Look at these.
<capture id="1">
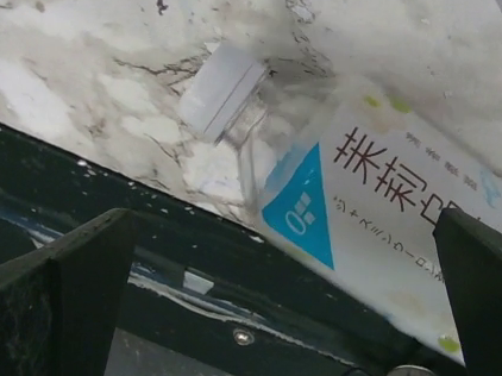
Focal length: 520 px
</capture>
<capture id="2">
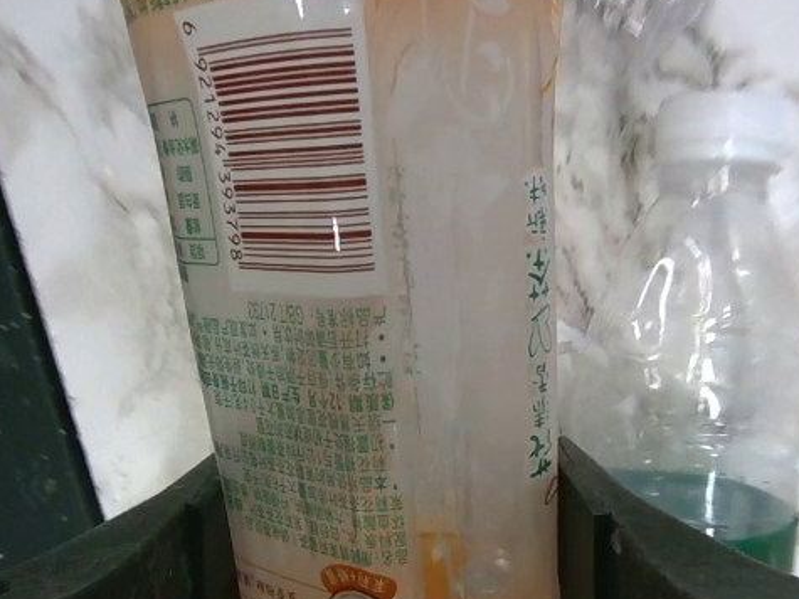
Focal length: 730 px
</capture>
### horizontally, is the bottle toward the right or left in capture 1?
Right.

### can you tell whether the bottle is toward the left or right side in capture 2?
Right.

